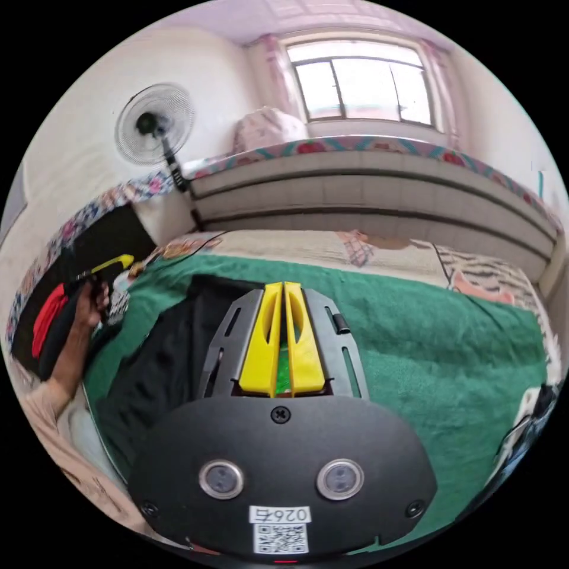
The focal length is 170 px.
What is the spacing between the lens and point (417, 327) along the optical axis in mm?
313

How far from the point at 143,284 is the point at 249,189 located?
3.360 ft

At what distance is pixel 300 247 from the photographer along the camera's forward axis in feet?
2.157

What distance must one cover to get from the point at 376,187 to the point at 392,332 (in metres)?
0.936

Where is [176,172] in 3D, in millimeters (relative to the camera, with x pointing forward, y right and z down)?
(856, -790, -825)

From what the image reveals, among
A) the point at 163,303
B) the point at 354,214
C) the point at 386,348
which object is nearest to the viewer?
the point at 386,348

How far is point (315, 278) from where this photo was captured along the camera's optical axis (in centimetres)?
48.2

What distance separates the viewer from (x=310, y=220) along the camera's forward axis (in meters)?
1.233

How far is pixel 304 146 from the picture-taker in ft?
2.590

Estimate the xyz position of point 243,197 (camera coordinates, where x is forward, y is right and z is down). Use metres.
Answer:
(1.253, -0.369, -0.773)

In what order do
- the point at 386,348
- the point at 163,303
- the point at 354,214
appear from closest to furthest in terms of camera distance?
the point at 386,348
the point at 163,303
the point at 354,214

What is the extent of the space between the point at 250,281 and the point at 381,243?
0.513 meters

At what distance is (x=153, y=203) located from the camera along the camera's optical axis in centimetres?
105.1

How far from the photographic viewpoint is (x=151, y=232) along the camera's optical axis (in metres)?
1.093

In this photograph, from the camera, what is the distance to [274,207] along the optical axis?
4.098 ft

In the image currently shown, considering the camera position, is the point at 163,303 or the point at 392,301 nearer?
the point at 392,301

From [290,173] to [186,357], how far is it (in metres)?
1.166

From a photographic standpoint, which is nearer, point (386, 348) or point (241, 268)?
point (386, 348)

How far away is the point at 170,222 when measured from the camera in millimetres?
1265

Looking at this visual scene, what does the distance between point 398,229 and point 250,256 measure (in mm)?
1026

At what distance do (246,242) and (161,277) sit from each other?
1.586ft

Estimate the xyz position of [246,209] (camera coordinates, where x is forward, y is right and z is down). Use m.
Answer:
(1.348, -0.366, -0.702)
